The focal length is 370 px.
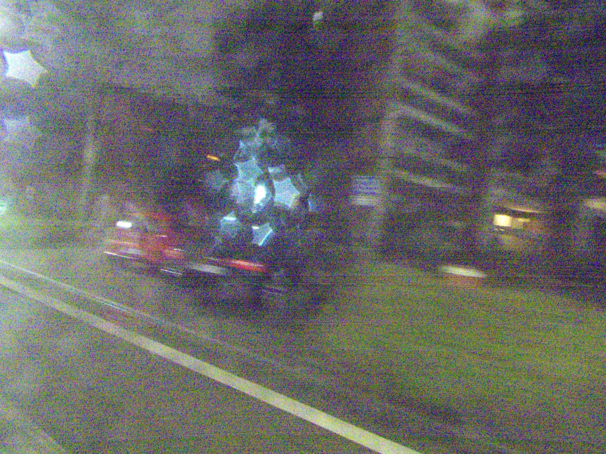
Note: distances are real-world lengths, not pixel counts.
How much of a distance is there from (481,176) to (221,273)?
15935 millimetres

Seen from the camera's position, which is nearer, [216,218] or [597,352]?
[597,352]

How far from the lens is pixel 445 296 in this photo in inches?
214

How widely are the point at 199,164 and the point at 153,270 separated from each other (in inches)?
359

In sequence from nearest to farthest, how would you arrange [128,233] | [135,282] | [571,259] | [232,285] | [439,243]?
[232,285], [135,282], [128,233], [439,243], [571,259]

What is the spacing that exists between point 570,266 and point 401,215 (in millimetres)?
7751

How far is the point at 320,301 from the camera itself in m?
8.58

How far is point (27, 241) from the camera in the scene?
12002 mm

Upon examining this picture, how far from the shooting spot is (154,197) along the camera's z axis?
60.4ft

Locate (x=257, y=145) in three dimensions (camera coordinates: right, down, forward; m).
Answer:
(-2.17, -3.79, 18.32)

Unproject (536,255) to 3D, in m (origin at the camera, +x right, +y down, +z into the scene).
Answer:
(10.86, 1.30, 16.67)

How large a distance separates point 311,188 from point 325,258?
2.80 m

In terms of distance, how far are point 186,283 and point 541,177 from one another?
1746 cm

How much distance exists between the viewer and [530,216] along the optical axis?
828 inches

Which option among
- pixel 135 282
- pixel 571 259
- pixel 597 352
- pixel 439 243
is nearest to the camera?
pixel 597 352

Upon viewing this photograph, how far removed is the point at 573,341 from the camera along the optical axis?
4459 millimetres

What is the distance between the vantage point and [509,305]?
4.80 metres

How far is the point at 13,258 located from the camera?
32.8ft

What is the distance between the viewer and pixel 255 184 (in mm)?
17252

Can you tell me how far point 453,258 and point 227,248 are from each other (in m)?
11.5

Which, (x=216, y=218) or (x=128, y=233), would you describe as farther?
(x=216, y=218)

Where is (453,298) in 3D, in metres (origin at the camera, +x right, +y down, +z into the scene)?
(2.18, 1.00, 5.26)

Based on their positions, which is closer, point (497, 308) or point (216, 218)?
point (497, 308)
